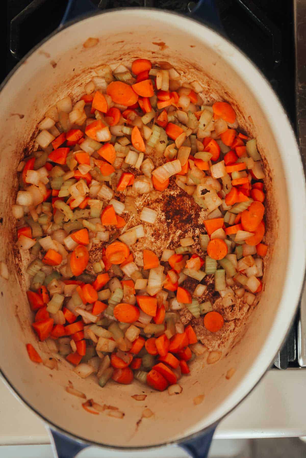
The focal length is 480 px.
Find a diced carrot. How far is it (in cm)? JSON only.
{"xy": [122, 93], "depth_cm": 36.7}
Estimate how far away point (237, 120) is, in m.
0.370
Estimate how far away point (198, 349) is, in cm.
37.4
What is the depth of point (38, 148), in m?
0.370
